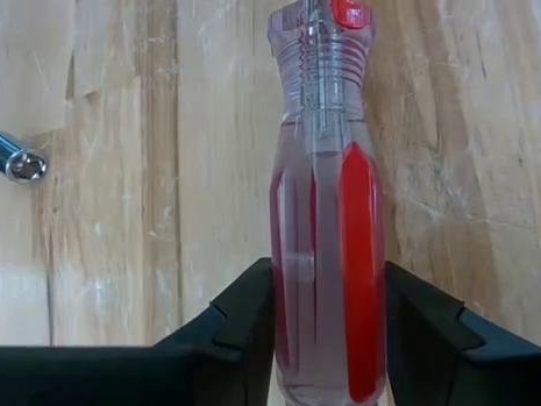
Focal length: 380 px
Prompt: Is the gripper to the left of the small silver socket at pixel x=9, y=156 in the image? (Y/N)
Response: N.

Prompt: Along the approach axis, how far is the small silver socket at pixel x=9, y=156 ahead of the jaws? (Unit: meters)
Response: Approximately 0.062 metres.

